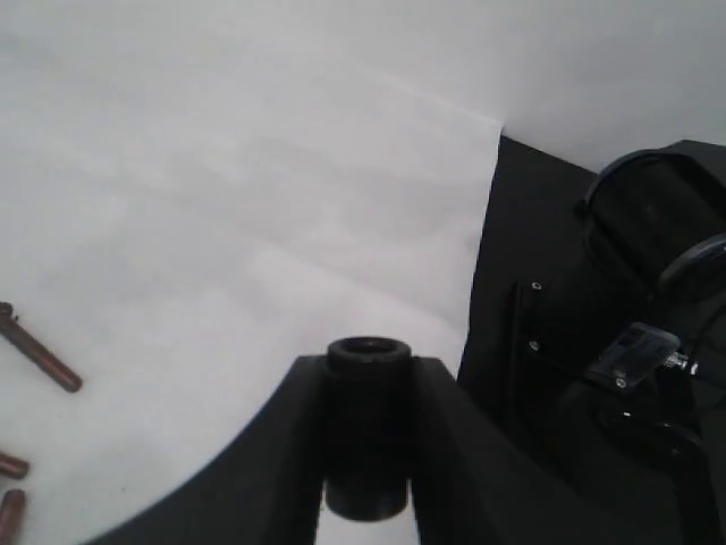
Input: Estimate the camera's range to point (456, 112).
Output: around 67.5cm
Input: For the log: distance between point (129, 455) and the black sleeve at (365, 432)?
Output: around 25.4cm
Input: I need the actual distance from point (697, 400) to point (456, 112), not the on-screen one.
Output: around 39.4cm
Input: Point (577, 82) is it farther from camera than the black sleeve at (365, 432)? True or false?
Output: true
Input: Distance from camera: which is greater, point (339, 68) or point (694, 237)?
Output: point (339, 68)
